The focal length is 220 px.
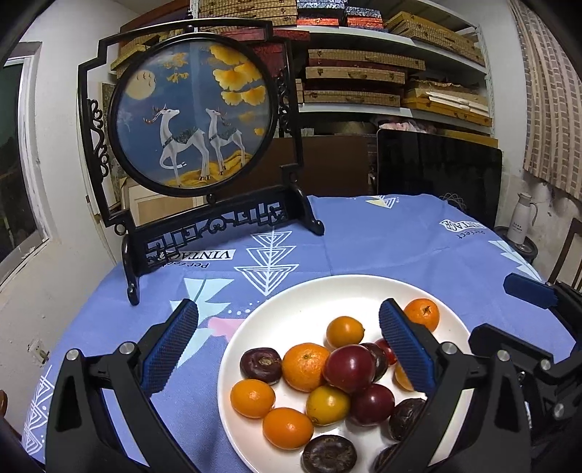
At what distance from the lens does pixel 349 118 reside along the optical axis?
105.8 centimetres

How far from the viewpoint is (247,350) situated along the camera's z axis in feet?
0.65

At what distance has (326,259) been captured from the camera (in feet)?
1.22

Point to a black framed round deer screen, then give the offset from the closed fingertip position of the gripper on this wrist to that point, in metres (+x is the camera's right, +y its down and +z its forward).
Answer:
[195, 120], offset (-0.155, -0.233, 0.183)

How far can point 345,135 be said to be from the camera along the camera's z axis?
102.3 centimetres

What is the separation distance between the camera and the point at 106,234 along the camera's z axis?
1.04m

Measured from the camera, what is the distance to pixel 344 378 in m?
0.13

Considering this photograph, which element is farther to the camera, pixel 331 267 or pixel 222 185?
pixel 222 185

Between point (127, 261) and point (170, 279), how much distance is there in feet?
0.27

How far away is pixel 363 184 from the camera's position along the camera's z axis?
1.11m

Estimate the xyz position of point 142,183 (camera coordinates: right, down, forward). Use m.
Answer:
(-0.240, -0.092, 0.303)

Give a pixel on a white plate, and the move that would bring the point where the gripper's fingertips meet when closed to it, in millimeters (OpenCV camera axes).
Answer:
(309, 302), offset (26, 41, 129)

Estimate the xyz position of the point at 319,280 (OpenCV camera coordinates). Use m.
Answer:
(0.038, 0.051, 0.268)

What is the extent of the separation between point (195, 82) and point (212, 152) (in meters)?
0.13

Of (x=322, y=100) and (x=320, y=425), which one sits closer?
(x=320, y=425)

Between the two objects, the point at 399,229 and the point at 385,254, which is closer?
the point at 385,254

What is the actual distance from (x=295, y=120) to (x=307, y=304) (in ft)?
1.14

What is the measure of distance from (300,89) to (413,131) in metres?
0.61

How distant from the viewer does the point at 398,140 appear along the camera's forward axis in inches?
37.13
